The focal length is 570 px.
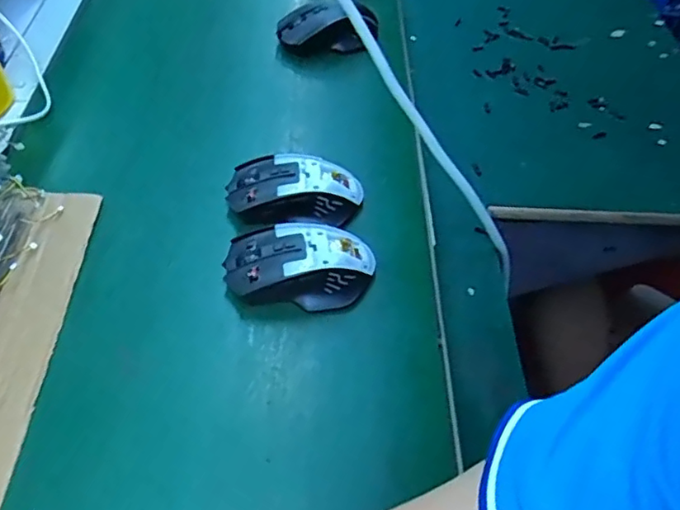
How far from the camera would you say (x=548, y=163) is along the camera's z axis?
1.804 ft

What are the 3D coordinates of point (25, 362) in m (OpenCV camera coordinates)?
(-0.231, 0.079, 0.394)

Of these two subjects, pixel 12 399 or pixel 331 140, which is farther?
pixel 331 140

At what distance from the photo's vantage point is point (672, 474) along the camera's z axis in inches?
7.62

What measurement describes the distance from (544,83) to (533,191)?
168mm

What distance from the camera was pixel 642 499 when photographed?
0.647ft

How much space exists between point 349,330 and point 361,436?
0.079m

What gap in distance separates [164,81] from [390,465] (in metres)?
0.464

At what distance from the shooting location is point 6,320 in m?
0.410

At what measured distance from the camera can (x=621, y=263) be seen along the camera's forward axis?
1.950 ft

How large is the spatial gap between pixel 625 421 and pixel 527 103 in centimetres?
46.1

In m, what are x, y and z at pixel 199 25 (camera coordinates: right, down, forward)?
(-0.177, -0.288, 0.691)

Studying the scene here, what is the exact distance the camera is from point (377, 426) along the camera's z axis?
0.402m

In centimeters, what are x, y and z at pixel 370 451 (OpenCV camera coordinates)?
(1.8, 13.0, 38.8)

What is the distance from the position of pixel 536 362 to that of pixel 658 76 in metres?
0.336

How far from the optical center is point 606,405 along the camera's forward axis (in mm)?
218

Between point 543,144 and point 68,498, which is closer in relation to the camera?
point 68,498

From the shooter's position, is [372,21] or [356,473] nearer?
[356,473]

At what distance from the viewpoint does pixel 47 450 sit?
359 mm

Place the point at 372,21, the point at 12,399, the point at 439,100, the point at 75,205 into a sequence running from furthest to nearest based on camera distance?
the point at 372,21, the point at 439,100, the point at 75,205, the point at 12,399

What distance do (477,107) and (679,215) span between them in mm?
198

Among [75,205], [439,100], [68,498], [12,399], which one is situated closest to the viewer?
[68,498]

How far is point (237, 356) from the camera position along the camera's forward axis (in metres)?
0.423
